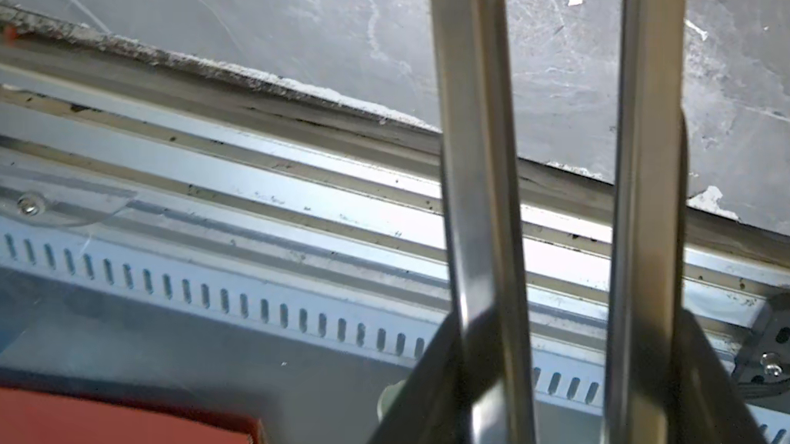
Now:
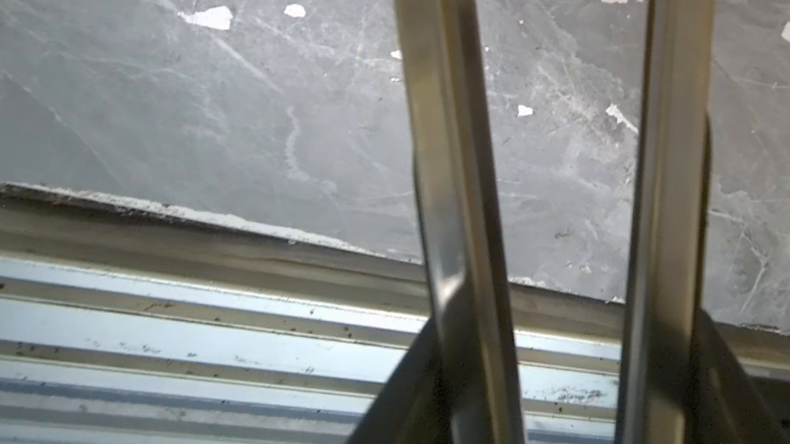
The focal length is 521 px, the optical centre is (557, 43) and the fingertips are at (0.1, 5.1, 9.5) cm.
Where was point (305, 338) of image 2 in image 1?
[394, 204]
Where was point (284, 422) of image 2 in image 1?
[380, 277]
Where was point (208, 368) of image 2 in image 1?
[320, 222]
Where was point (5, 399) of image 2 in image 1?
[181, 227]
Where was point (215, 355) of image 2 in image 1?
[325, 212]
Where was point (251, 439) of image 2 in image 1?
[356, 288]
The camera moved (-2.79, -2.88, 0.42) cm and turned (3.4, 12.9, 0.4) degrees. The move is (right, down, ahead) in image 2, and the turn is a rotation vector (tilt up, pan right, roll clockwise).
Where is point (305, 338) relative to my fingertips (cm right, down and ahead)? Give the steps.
Match in image 1: (394, 204)
Lens distortion: small, but non-square pixels can throw off triangulation
Depth by eye ≈ 21.7 cm
Right of the camera ≈ -10.6 cm
Down from the camera ≈ 11.5 cm
From the fingertips = (right, down, depth) − fingertips = (-10.6, 11.5, 21.7) − (0.1, 5.1, 9.5) = (-10.7, 6.4, 12.2) cm
Would the fingertips close on that exact spot? no
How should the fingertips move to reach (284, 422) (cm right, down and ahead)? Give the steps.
Match in image 1: (380, 277)
Lens distortion: small, but non-square pixels can throw off triangulation
Depth by eye ≈ 22.9 cm
Right of the camera ≈ -12.1 cm
Down from the camera ≈ 15.6 cm
From the fingertips = (right, down, depth) − fingertips = (-12.1, 15.6, 22.9) − (0.1, 5.1, 9.5) = (-12.2, 10.5, 13.4) cm
Would the fingertips close on that exact spot? no
